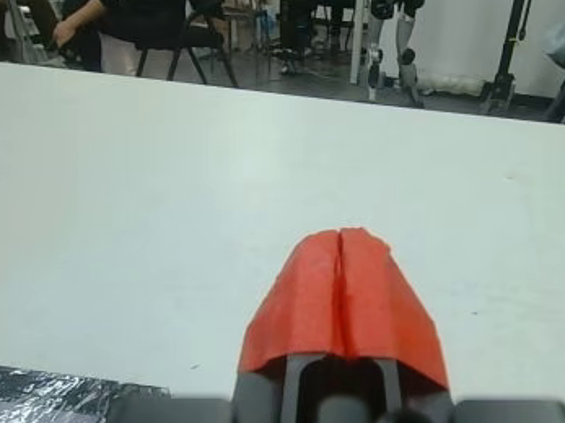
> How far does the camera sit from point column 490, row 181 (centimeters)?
~42.3 centimeters
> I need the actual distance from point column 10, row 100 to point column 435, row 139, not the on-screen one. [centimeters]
~50.5 centimeters
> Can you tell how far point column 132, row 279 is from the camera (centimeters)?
~29.2 centimeters
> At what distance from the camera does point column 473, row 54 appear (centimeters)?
~366.5 centimeters
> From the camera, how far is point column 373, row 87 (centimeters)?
~387.5 centimeters
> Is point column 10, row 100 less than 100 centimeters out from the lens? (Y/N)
Y
